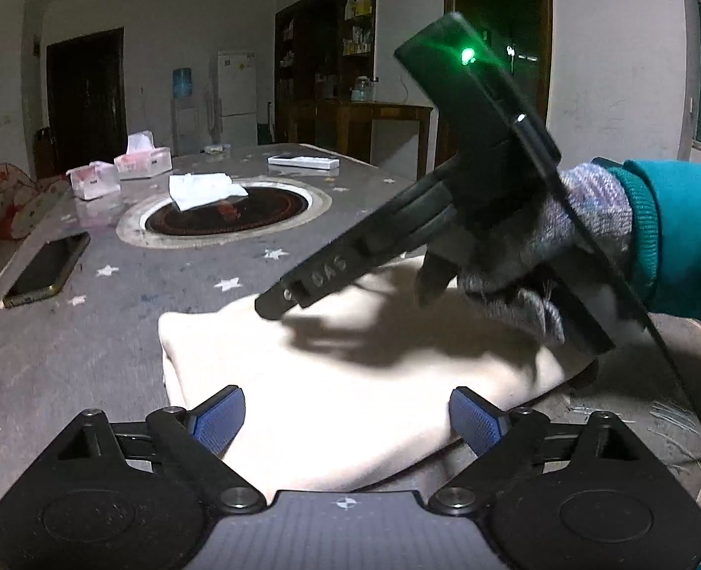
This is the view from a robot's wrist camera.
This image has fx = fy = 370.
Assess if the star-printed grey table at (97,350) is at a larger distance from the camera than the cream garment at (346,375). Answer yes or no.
Yes.
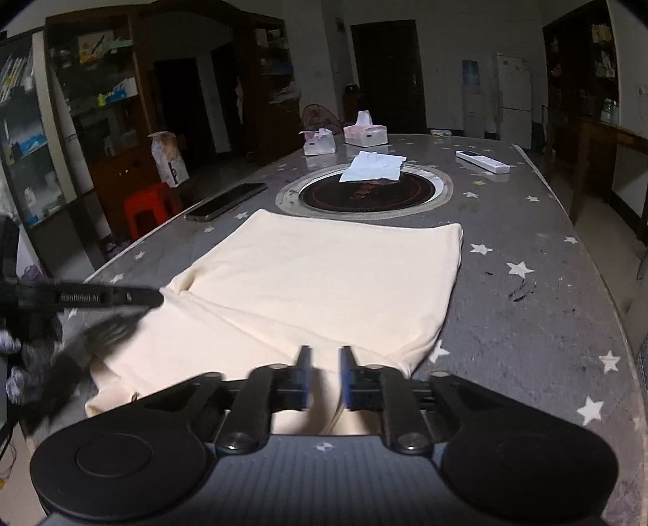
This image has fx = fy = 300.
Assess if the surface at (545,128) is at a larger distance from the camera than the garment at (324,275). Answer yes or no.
Yes.
